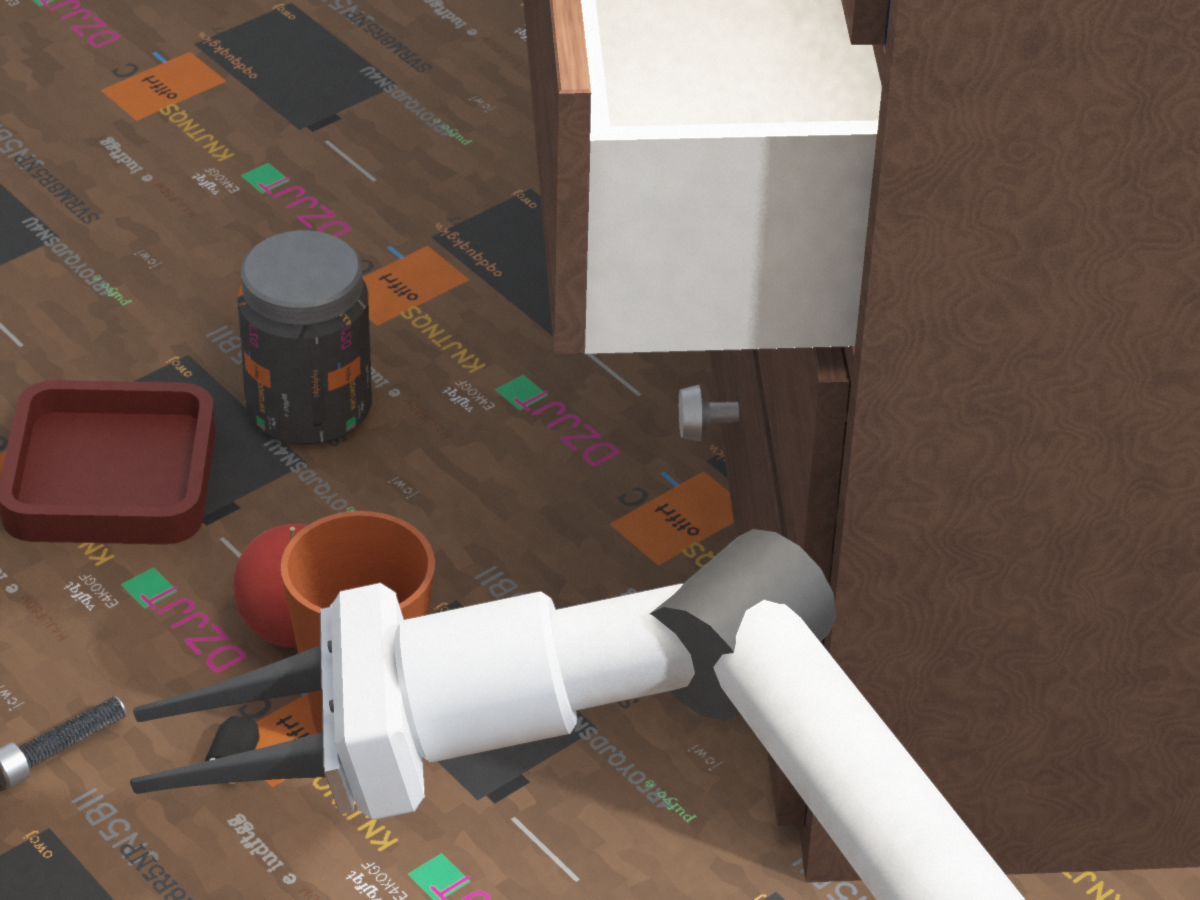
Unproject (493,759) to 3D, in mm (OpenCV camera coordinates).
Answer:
(-50, 145, 1461)

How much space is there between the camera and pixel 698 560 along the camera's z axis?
1.56 m

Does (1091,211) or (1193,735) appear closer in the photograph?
(1091,211)

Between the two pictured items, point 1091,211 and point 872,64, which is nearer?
point 1091,211

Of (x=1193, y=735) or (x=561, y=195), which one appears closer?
(x=561, y=195)

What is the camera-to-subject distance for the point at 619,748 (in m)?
1.47

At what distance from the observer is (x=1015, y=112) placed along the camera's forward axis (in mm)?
1122

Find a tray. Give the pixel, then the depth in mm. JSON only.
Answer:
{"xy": [108, 462], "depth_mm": 1600}

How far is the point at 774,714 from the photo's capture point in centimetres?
113.4

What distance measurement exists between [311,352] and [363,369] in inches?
1.64

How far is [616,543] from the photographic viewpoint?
1.57 metres

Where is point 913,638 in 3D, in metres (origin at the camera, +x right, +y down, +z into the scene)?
(0.132, 0.079, 1.306)

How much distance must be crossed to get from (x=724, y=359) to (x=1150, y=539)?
14.00 inches

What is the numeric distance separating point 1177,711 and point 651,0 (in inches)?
15.37

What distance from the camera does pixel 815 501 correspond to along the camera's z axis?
1276 mm

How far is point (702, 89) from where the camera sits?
1341 mm

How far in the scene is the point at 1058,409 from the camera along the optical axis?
4.011 feet

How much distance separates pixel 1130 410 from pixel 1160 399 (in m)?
0.01

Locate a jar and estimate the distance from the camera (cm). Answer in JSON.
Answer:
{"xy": [305, 337], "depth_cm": 156.2}
